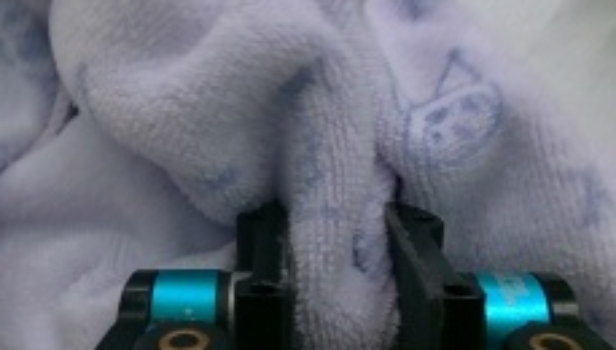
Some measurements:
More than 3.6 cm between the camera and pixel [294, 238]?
Yes.
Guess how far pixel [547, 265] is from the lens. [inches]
Estimated at 3.9 in.
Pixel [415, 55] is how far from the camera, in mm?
Depth: 118 mm.
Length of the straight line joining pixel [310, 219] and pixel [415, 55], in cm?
It's about 4.6 cm.
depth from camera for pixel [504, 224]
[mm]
Looks like 101 mm.
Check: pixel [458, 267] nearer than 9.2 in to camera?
Yes.
